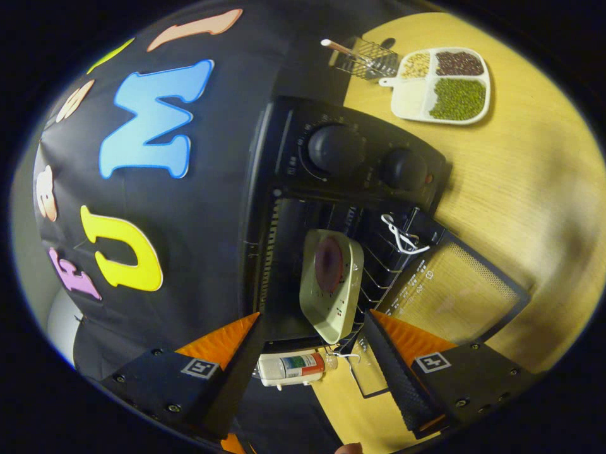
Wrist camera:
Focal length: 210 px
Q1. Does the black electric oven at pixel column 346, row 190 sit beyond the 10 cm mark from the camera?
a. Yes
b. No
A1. a

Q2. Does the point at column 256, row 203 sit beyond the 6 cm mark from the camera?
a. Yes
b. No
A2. a

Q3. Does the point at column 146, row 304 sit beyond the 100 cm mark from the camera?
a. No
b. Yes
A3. a

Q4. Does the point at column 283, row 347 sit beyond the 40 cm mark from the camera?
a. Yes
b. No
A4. b

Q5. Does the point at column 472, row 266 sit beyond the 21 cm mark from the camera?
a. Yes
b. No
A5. b

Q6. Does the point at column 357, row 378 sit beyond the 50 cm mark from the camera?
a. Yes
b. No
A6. b

